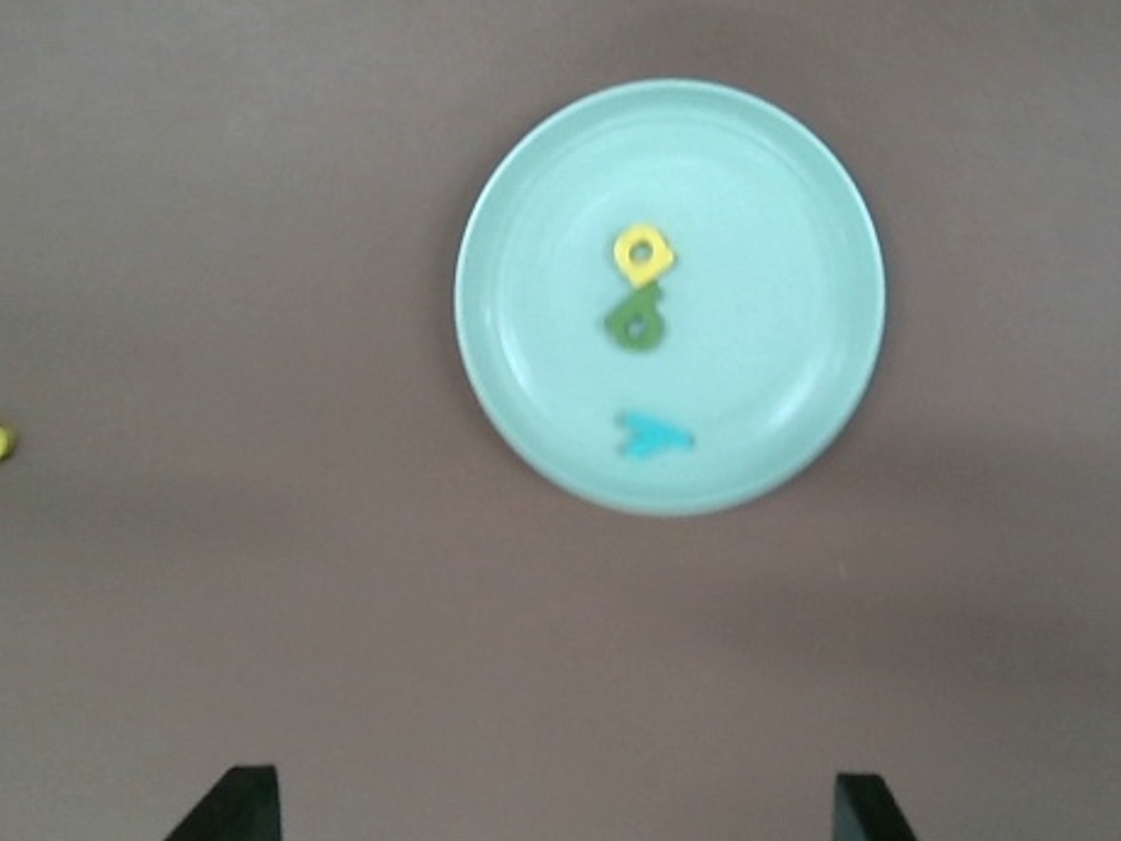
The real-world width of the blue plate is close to 198 mm.
